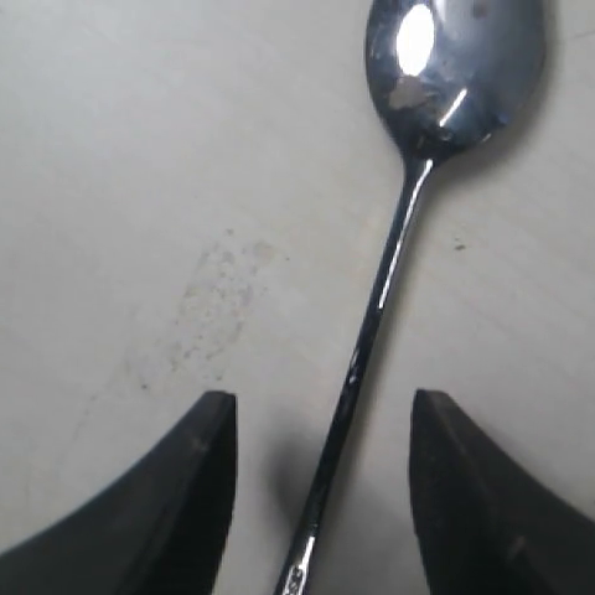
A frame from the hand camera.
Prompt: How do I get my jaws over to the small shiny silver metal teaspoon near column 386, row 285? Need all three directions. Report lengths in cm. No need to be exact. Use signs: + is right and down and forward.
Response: [1, -2, 3]

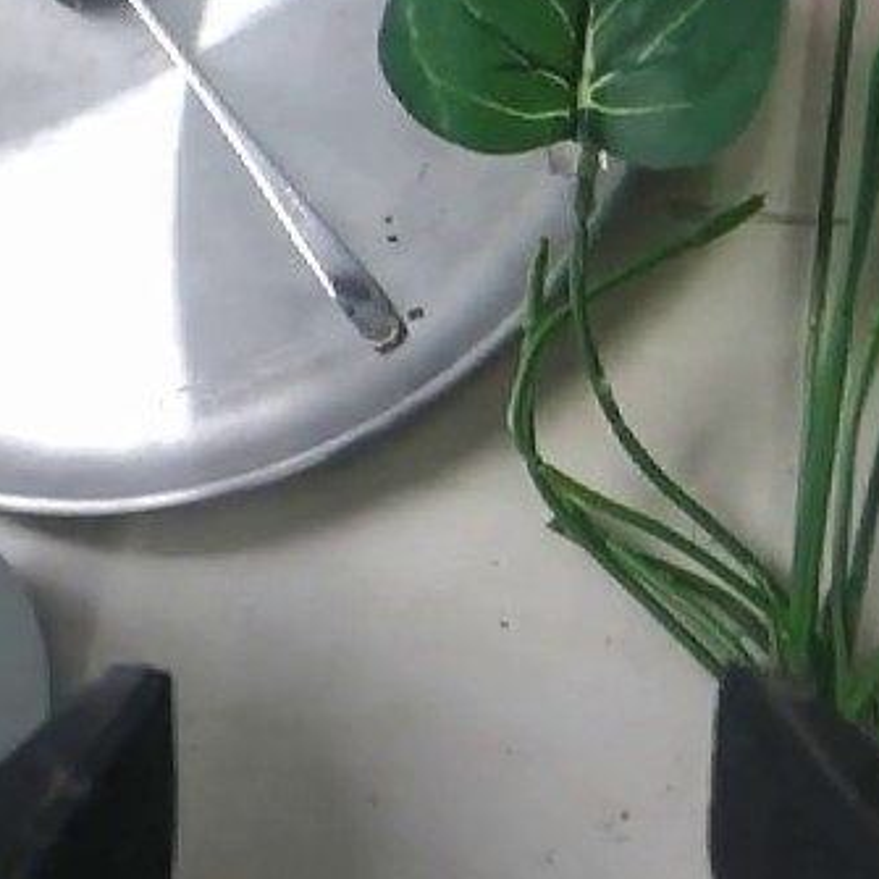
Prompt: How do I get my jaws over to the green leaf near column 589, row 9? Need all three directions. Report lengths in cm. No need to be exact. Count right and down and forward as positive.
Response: [3, -6, 16]

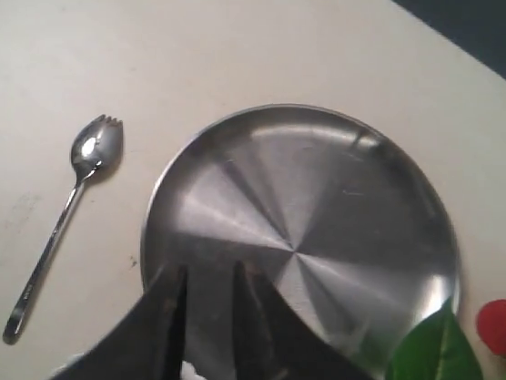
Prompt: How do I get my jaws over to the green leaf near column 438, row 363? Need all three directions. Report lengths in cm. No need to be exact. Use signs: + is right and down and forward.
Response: [15, 15, 14]

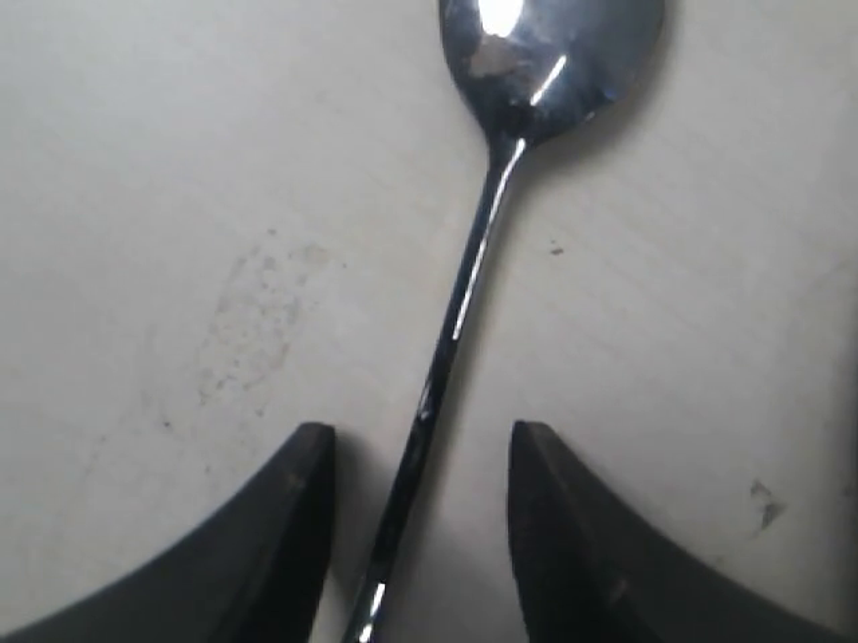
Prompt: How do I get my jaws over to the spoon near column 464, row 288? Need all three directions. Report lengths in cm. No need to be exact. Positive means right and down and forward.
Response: [1, -3, 1]

